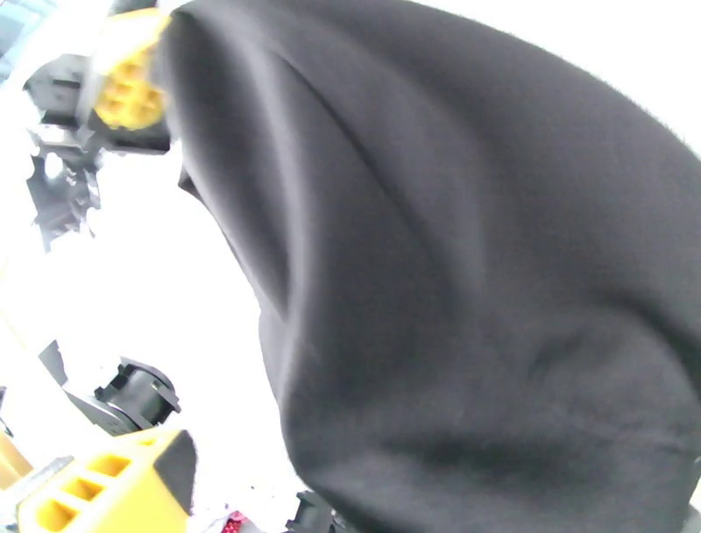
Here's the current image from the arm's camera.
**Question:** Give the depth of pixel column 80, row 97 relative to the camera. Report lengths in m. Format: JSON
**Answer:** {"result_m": 0.153}

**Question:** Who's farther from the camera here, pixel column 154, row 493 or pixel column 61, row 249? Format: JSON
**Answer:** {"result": "pixel column 61, row 249"}

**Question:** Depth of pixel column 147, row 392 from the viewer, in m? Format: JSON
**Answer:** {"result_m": 0.353}

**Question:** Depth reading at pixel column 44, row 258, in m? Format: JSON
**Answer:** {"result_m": 0.256}

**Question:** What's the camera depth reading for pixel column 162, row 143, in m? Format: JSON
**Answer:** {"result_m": 0.204}

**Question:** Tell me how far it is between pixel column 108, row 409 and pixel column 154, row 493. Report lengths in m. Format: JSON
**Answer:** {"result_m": 0.363}

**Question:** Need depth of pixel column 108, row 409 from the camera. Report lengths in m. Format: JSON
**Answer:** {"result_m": 0.327}

